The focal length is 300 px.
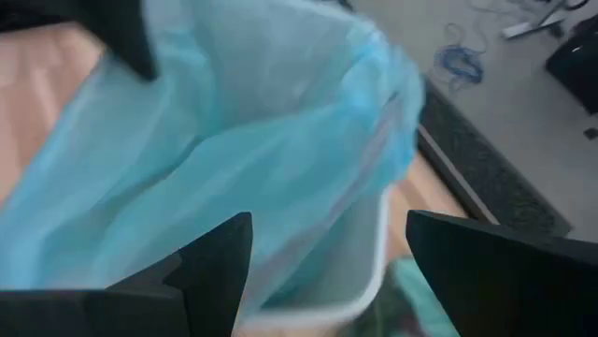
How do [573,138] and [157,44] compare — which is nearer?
[157,44]

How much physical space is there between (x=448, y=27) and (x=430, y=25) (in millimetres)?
147

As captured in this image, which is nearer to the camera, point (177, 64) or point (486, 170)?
point (177, 64)

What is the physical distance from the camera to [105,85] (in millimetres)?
183

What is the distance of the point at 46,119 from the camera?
0.46 metres

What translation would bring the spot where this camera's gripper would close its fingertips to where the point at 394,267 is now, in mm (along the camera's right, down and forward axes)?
(111, 107, 281)

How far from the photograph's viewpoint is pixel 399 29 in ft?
6.50

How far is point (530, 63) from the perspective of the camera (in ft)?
6.83

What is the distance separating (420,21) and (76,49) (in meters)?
2.13

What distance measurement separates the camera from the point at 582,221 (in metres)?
1.55

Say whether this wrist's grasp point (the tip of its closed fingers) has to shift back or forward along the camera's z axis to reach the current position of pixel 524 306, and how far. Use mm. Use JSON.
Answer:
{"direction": "back", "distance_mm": 55}

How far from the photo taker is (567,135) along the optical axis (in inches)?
71.93

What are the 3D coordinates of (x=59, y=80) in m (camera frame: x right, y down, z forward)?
(-0.388, -0.144, 0.481)

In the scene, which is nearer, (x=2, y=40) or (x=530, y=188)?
(x=2, y=40)

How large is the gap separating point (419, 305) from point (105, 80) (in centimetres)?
36.1

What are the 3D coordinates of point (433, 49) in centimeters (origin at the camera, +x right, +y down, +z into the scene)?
(86.1, -78.8, 195.2)

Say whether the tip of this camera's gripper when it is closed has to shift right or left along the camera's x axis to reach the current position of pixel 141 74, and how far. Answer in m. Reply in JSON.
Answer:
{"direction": "left", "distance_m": 0.113}

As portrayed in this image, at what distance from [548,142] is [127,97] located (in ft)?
7.32

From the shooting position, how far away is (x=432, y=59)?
190.3 centimetres

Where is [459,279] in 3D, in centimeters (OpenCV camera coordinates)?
(4.0, 2.7, 7.5)

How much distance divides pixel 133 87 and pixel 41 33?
48.8 centimetres

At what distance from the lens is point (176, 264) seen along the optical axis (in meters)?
0.07

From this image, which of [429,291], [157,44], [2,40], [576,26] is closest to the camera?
[157,44]

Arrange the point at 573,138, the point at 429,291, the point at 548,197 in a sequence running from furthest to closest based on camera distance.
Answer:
1. the point at 573,138
2. the point at 548,197
3. the point at 429,291

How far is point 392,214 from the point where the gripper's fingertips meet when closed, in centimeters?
41.7

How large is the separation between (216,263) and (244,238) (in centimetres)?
2.1

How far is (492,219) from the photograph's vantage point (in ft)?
1.72
